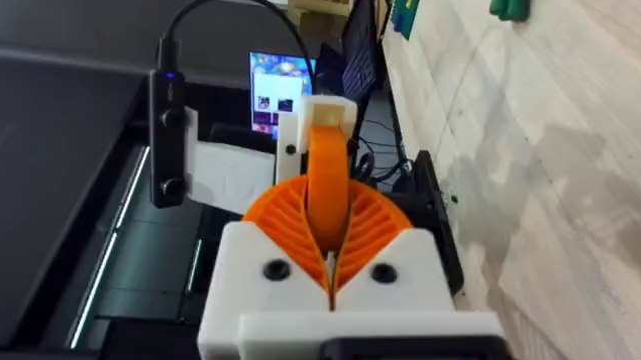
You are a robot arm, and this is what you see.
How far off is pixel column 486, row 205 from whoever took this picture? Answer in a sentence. It's 35.2 centimetres away.
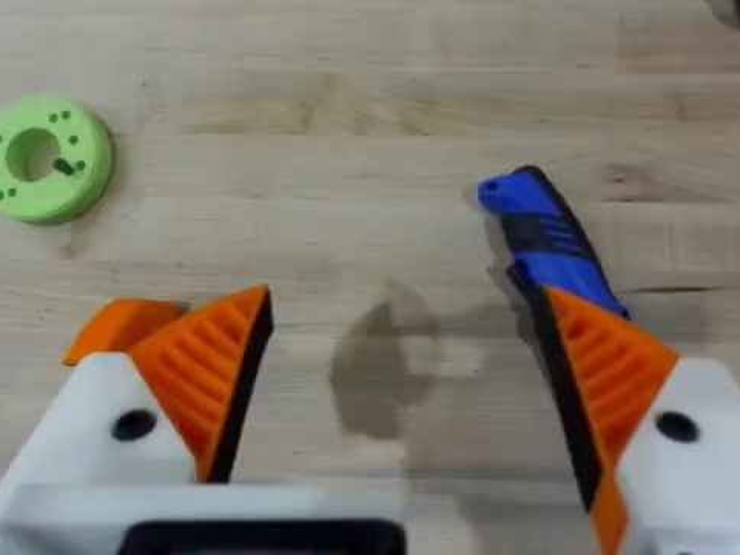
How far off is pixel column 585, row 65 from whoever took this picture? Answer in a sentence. It's 38.3 centimetres away.
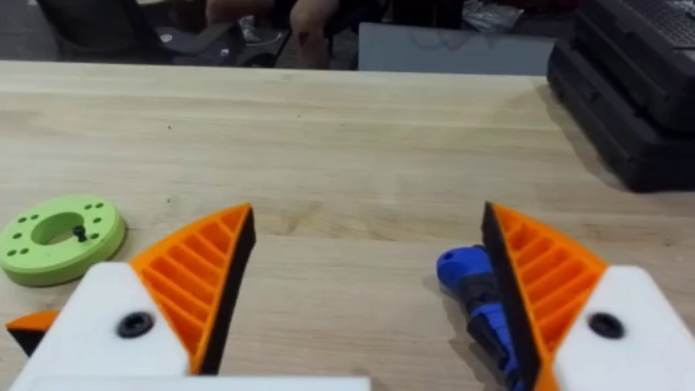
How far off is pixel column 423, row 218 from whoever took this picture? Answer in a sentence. It's 42.3 centimetres away.
